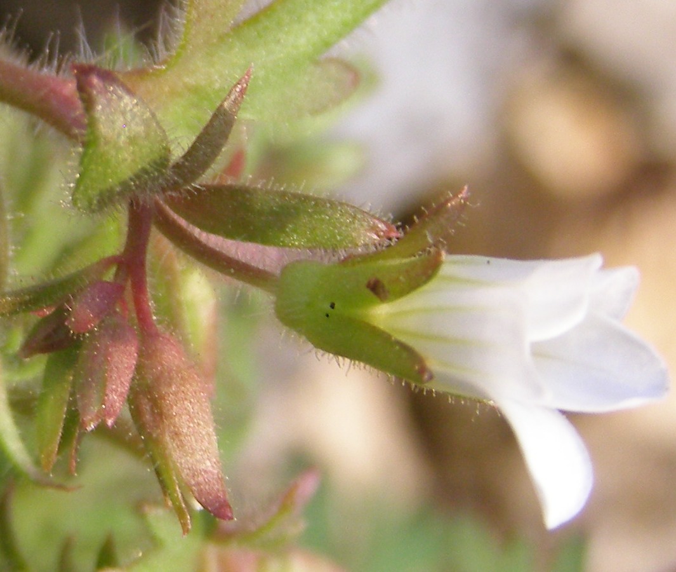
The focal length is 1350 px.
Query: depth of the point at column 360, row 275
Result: 0.051 meters
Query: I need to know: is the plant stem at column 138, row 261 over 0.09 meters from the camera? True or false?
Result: false
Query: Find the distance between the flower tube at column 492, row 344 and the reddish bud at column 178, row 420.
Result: 0.013 meters
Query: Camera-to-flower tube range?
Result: 0.049 meters
